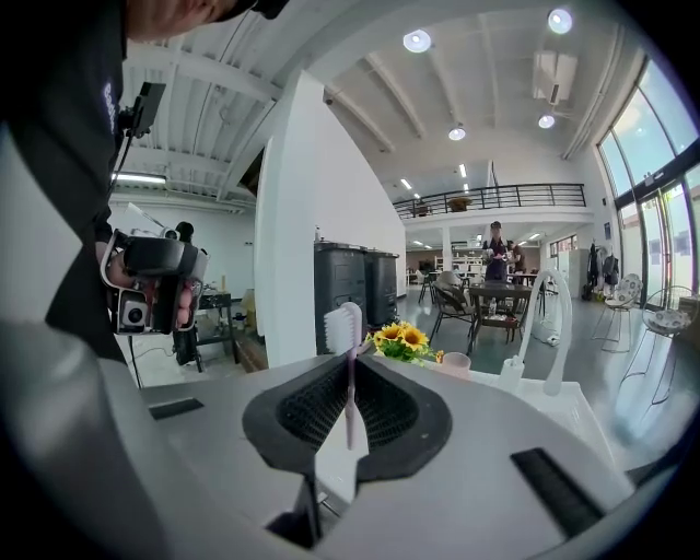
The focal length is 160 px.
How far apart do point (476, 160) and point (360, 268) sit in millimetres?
6720

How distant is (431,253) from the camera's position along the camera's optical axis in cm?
647.0

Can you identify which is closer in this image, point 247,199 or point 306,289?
point 306,289

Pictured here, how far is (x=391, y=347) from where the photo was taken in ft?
1.466

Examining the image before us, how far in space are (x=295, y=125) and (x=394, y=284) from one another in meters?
1.995

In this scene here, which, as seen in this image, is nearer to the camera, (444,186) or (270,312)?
(270,312)

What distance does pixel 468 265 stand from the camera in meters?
4.828

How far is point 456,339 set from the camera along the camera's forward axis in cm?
167.9

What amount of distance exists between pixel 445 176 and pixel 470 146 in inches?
72.73

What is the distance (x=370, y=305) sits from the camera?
2001 mm

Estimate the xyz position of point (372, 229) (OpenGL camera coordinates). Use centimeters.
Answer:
(37.7, 84.1, -294.6)

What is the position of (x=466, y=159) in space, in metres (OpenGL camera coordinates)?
(4.223, 4.276, -4.621)

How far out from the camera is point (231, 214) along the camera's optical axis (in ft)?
11.516

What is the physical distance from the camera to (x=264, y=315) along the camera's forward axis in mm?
898

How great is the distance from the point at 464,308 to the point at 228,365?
268.7cm

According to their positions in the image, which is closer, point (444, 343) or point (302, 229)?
point (302, 229)

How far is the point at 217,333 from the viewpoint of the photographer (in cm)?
166.2

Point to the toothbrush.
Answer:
(343, 329)
